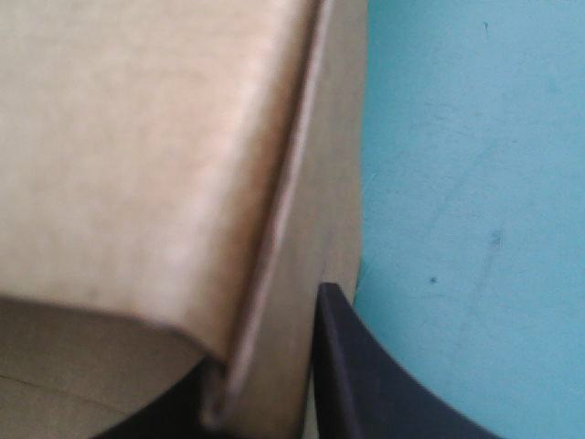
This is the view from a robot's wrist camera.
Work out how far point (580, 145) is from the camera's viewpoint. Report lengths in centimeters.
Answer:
22 cm
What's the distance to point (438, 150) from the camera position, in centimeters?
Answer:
24 cm
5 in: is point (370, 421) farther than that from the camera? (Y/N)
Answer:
N
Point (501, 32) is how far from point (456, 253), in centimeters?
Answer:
13 cm
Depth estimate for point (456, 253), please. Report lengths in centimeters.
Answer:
22 cm
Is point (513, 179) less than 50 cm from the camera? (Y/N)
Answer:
Y
